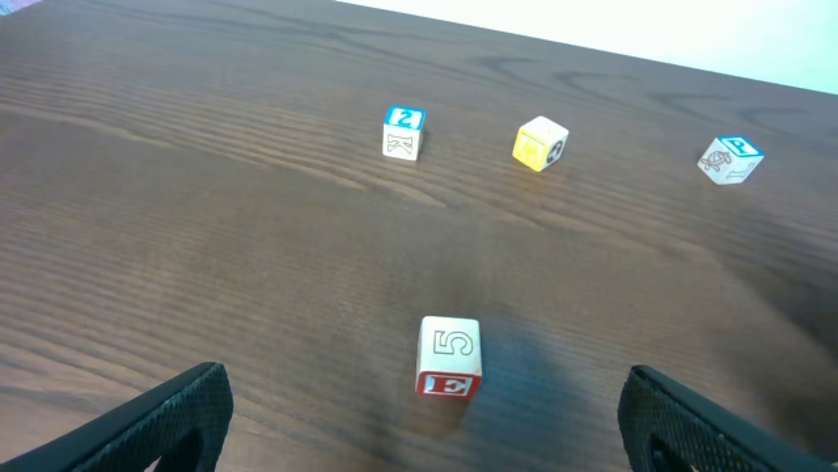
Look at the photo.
which way from the gripper is the cube at pixel (449, 366) in the image, left or right?
right
right or left: the yellow block at pixel (530, 150) position relative to gripper in the photo?
right
If the robot picked up the cube at pixel (449, 366) and carried it over to the yellow block at pixel (530, 150), would it move up or down in the image?
up
